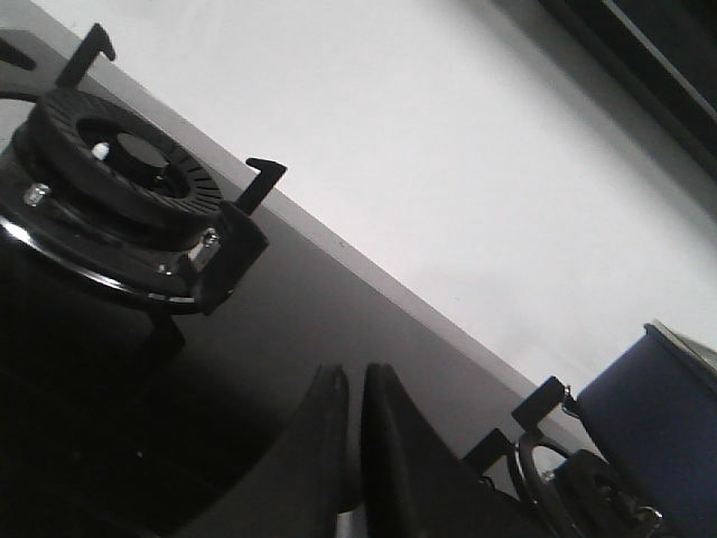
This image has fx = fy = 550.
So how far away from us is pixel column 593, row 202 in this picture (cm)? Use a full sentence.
Pixel column 593, row 202 lies at roughly 61.9 centimetres from the camera.
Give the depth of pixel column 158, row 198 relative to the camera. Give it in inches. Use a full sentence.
The distance between the lens and pixel column 158, row 198 is 11.0 inches.
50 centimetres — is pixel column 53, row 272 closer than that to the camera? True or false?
True.
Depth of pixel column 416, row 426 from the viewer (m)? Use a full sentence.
Pixel column 416, row 426 is at a depth of 0.086 metres.
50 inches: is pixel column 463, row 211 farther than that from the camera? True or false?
False.
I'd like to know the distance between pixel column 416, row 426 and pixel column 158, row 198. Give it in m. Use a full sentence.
From pixel column 416, row 426 to pixel column 158, row 198 it is 0.228 metres.
